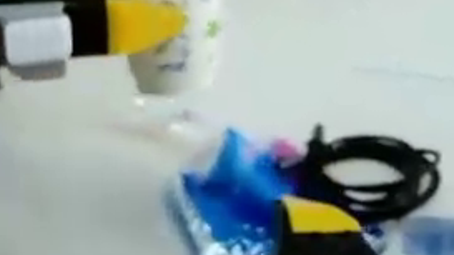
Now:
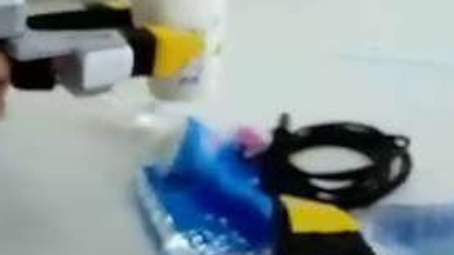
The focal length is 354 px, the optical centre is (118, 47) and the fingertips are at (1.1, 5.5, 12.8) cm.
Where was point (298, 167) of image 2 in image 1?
[332, 179]
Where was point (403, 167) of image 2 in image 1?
[431, 181]
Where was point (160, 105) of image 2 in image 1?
[193, 113]
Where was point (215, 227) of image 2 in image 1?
[252, 236]
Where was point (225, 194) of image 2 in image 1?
[261, 203]
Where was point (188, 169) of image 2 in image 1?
[226, 178]
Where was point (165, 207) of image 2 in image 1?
[202, 215]
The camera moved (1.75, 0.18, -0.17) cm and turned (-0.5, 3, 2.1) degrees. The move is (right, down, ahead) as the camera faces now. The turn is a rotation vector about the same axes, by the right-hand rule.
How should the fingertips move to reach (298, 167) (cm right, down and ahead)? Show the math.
Same point in image 1: (332, 179)
Lens distortion: too large to triangulate
Depth by eye ~ 20.5 cm
Right of the camera ~ 12.0 cm
Down from the camera ~ 8.0 cm
Offset = (right, down, depth) - fingertips = (12.0, 8.0, 20.5) - (1.1, 5.5, 12.8) = (10.9, 2.5, 7.7) cm
Would closing now pinch that exact spot? no
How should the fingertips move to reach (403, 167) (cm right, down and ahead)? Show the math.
Same point in image 1: (431, 181)
Lens distortion: too large to triangulate
Depth by eye ~ 16.5 cm
Right of the camera ~ 18.5 cm
Down from the camera ~ 7.8 cm
Offset = (right, down, depth) - fingertips = (18.5, 7.8, 16.5) - (1.1, 5.5, 12.8) = (17.4, 2.3, 3.7) cm
Would closing now pinch that exact spot? no
